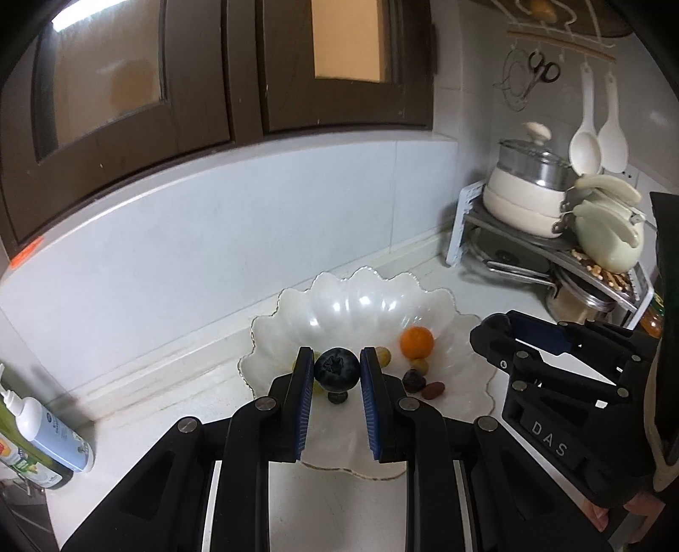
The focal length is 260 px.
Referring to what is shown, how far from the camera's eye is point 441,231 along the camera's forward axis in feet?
1.735

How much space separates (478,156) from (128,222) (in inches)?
25.45

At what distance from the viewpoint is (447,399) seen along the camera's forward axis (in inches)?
10.40

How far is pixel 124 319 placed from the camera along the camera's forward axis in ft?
0.760

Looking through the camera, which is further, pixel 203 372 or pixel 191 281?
pixel 203 372

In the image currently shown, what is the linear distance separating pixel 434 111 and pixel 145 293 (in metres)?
0.588

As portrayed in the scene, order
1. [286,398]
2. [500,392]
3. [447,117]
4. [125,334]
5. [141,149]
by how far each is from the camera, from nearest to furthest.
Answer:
[286,398] → [141,149] → [125,334] → [500,392] → [447,117]

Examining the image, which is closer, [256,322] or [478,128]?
[256,322]

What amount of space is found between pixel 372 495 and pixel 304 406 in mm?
211

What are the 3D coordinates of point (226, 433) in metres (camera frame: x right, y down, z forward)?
(-0.033, 0.043, 0.064)

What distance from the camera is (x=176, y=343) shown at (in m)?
0.292

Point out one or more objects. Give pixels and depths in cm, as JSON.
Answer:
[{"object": "white scalloped porcelain bowl", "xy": [365, 298], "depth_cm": 37.6}, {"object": "small orange citrus", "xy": [417, 341], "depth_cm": 30.9}]

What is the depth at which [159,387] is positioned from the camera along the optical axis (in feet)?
0.939

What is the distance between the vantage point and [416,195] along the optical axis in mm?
423

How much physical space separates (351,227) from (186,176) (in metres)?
0.240

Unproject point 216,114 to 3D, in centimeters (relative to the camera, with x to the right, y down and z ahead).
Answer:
(-14.5, -21.0, 23.9)

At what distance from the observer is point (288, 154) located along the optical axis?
261mm

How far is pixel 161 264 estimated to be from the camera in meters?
0.236
